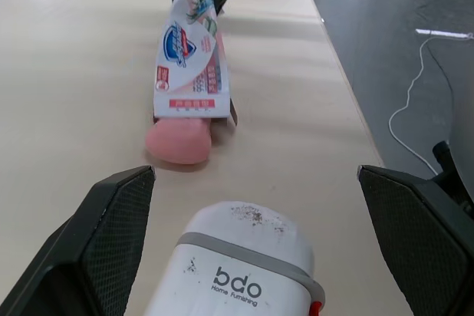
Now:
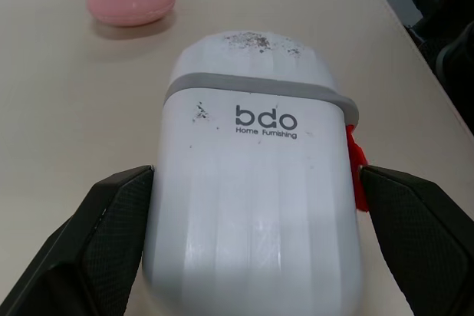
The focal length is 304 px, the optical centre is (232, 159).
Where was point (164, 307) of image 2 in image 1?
out of view
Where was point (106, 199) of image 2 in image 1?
on the gripper
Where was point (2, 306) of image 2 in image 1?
on the gripper
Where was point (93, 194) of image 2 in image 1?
on the gripper
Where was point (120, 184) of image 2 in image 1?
on the gripper
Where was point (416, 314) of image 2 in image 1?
on the gripper
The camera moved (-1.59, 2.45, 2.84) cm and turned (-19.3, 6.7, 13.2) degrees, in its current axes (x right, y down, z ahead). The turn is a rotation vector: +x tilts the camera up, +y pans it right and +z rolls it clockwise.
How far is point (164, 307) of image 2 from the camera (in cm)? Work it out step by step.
Match in image 1: out of view, so can't triangulate
Depth: about 7.5 cm
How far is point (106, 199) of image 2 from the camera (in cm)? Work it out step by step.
Match in image 1: it moves with the camera, so can't triangulate
Depth: about 7.3 cm
